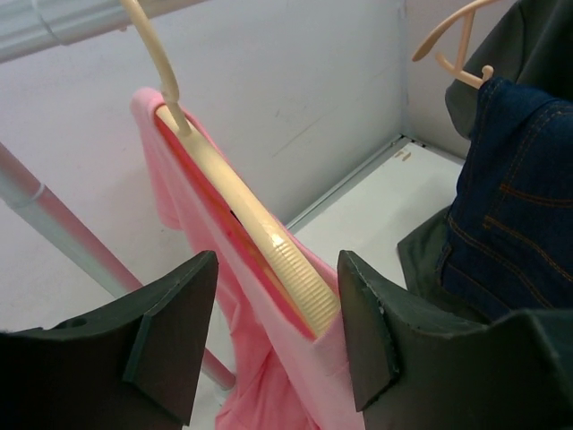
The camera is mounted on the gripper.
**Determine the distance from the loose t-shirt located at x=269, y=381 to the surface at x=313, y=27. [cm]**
approximately 54.6 cm

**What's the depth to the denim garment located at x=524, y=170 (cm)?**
approximately 30.9 cm

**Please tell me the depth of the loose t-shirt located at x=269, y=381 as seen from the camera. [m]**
approximately 0.483 m

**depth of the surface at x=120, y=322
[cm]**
approximately 7.3 cm

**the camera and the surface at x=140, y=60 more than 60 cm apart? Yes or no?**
no

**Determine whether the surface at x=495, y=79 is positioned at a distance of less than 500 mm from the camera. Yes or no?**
yes

